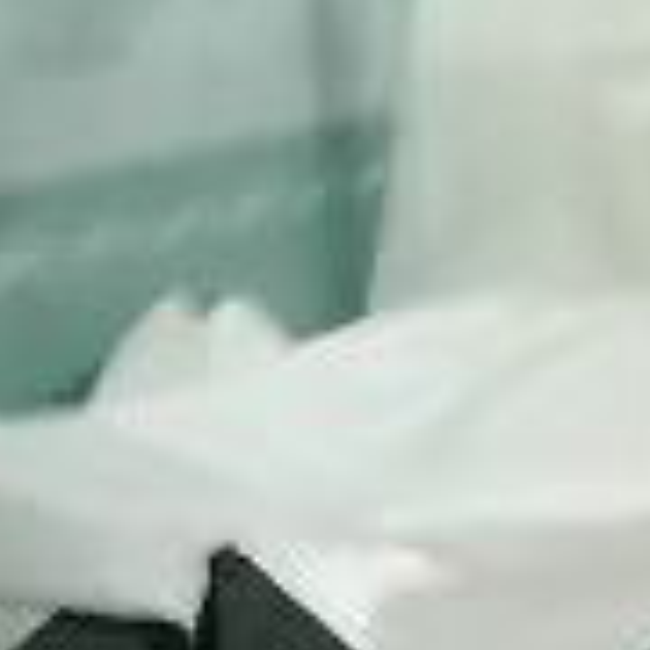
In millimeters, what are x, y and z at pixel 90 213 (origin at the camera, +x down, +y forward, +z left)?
(-30, 455, 62)

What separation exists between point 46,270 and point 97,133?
0.139 ft

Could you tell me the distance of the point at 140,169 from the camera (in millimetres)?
471

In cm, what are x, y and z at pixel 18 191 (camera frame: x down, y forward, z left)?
(-3.4, 43.1, 7.7)

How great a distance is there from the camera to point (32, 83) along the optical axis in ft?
1.428

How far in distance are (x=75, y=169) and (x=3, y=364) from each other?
0.058 metres

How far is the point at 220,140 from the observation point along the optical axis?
0.504 meters

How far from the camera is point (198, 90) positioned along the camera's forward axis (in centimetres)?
49.3

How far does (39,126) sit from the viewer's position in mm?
440

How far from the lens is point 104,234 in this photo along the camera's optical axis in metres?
0.459

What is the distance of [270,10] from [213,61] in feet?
0.098

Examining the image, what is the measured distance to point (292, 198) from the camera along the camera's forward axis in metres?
0.530

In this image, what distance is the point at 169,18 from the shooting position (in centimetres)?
47.7

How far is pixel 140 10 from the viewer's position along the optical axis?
18.33 inches

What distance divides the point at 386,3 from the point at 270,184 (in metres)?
0.085

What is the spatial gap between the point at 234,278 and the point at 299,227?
36mm

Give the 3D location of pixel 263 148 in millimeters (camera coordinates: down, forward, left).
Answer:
(-53, 516, 18)
